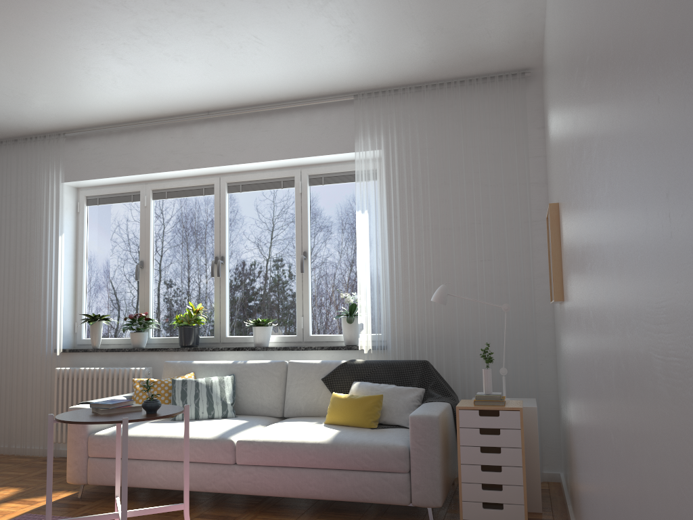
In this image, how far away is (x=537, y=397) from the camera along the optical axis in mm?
4127

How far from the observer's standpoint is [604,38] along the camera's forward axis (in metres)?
1.35

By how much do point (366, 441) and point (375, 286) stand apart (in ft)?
4.62

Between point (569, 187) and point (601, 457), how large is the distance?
1.14 meters

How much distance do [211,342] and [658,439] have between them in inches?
178

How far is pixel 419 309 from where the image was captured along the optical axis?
174 inches

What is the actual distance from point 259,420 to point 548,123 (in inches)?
108

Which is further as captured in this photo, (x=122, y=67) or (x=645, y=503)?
(x=122, y=67)

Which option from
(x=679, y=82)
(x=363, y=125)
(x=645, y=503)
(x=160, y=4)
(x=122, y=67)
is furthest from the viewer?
(x=363, y=125)

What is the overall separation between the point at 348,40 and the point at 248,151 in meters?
1.49

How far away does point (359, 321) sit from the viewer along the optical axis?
453 centimetres

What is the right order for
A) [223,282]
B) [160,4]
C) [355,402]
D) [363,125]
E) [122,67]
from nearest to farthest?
1. [160,4]
2. [355,402]
3. [122,67]
4. [363,125]
5. [223,282]

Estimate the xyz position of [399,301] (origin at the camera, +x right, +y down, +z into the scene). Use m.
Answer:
(0.39, 0.23, 4.43)

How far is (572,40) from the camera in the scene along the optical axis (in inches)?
81.1

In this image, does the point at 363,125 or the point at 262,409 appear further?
the point at 363,125

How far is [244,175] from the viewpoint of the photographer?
5.22 metres

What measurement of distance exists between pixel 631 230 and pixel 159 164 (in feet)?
15.4

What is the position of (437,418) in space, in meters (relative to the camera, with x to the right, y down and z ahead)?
(0.50, 0.81, 3.27)

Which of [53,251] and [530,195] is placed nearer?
[530,195]

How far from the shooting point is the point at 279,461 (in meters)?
3.48

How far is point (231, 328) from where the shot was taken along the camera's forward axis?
5.18 metres

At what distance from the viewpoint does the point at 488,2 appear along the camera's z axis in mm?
3416

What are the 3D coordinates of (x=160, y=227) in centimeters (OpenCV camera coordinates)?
(-169, -39, 546)
